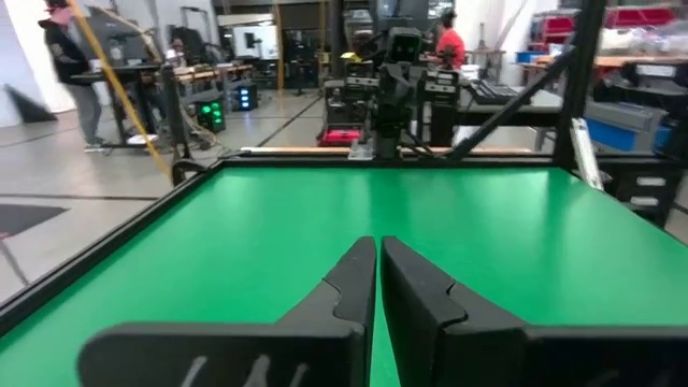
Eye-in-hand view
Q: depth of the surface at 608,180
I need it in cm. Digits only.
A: 73.8
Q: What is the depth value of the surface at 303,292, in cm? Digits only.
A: 36.5
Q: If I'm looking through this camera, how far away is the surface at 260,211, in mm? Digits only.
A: 555
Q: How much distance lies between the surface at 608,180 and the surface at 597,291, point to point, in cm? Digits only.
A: 51.5
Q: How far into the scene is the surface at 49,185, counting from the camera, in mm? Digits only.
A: 3020
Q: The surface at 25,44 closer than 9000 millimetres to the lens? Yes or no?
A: Yes
